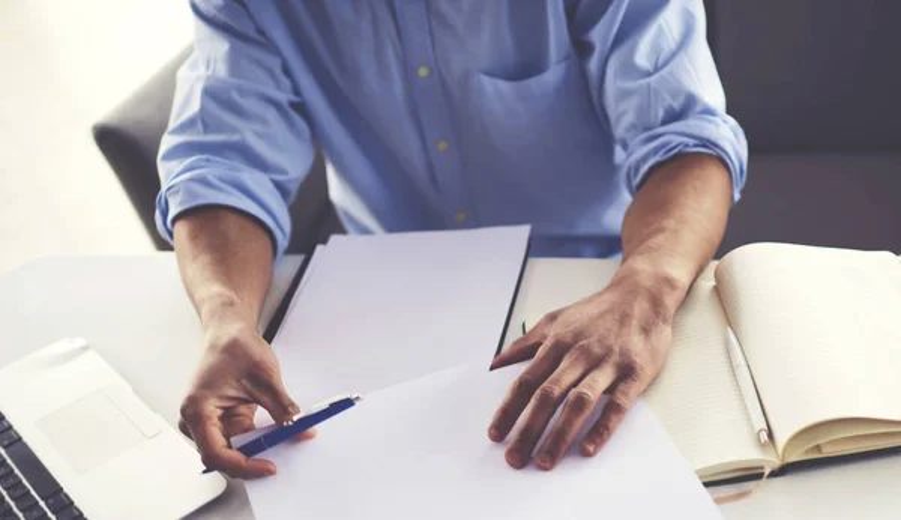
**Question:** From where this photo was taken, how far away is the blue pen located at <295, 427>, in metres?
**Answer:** 0.796

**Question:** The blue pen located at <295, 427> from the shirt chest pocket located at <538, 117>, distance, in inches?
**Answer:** 17.6

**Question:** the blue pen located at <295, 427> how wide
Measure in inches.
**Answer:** 0.4

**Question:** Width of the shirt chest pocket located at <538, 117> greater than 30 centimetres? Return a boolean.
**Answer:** false

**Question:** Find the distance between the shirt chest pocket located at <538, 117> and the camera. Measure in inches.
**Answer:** 43.7

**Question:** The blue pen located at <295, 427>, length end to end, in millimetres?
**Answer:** 121

